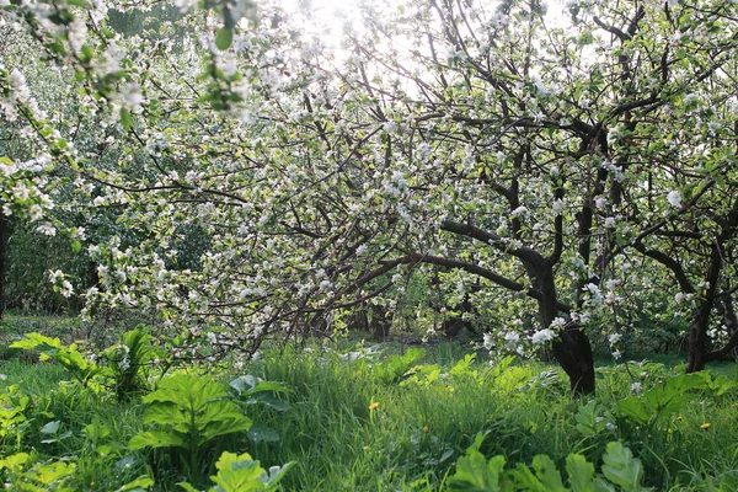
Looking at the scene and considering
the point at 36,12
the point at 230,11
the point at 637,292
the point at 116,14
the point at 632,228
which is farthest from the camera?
the point at 116,14

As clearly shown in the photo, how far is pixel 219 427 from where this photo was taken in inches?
102

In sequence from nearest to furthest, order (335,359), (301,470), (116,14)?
(301,470)
(335,359)
(116,14)

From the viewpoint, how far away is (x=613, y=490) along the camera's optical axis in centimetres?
191

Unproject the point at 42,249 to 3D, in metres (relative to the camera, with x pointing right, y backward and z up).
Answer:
(-7.13, -13.85, -0.07)

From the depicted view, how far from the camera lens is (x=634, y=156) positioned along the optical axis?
3.81m

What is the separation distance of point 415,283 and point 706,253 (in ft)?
13.4

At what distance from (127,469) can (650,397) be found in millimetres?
2234

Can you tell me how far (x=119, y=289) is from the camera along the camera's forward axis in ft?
13.8

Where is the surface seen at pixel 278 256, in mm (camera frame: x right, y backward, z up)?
(-615, -4316, -71)

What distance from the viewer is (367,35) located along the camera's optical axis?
3.76 metres

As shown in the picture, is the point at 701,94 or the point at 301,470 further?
the point at 701,94

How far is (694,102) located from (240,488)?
2421mm

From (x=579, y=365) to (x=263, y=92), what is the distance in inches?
103

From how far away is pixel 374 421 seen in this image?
3020mm

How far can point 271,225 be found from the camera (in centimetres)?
365

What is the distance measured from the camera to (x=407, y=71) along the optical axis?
373 centimetres

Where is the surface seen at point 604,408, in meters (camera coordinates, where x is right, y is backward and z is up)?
(1.12, -3.02, -0.78)

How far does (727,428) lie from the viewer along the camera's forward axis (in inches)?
124

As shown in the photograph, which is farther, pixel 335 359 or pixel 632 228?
pixel 335 359

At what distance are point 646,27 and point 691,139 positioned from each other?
2.47 feet

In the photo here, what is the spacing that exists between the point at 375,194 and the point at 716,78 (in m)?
3.20

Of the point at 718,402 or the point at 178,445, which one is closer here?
the point at 178,445
